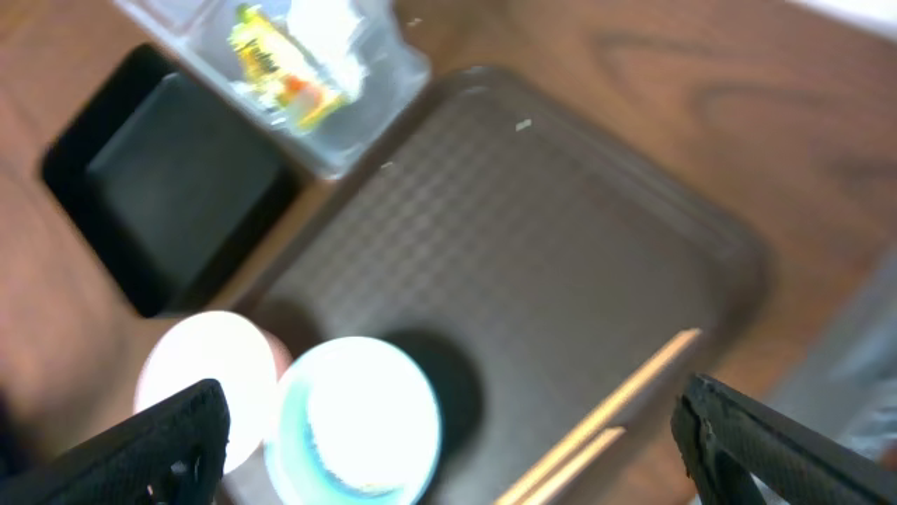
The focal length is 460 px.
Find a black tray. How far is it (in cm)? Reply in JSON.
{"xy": [170, 181], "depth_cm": 46.8}
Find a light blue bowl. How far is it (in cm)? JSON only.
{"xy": [290, 467], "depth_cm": 31.5}
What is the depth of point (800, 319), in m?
0.284
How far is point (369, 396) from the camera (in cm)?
32.9
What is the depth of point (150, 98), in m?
0.511
